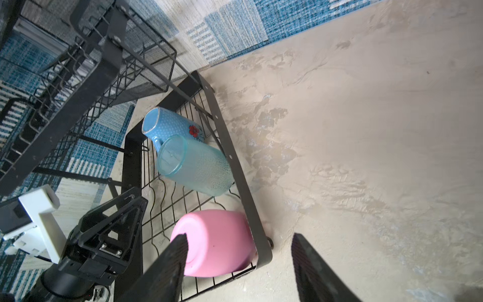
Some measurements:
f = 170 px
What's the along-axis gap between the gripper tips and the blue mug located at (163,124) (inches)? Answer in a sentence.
Measured along the approach axis, the fingertips are short of the blue mug located at (163,124) by 9.5 inches.
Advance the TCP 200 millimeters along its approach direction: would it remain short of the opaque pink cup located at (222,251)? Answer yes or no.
No
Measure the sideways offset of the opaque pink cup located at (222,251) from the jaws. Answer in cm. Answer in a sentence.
Centering the tool tip on the opaque pink cup located at (222,251) calls for a sideways translation of 2.0 centimeters left.
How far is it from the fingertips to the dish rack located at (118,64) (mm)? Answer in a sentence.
The separation between the fingertips and the dish rack located at (118,64) measures 204 millimeters.
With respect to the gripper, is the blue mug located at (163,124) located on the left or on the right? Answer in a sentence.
To bring the tool in line with the blue mug located at (163,124), nudge it left.
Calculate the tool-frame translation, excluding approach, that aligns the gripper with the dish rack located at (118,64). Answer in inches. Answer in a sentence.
In the gripper's own frame, pointing the fingers straight at the dish rack located at (118,64) calls for a shift of 5.1 inches left and 3.3 inches up.
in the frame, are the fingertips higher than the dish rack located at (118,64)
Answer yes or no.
No.
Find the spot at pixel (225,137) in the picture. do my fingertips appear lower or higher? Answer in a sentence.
In the picture, the fingertips appear lower than the spot at pixel (225,137).
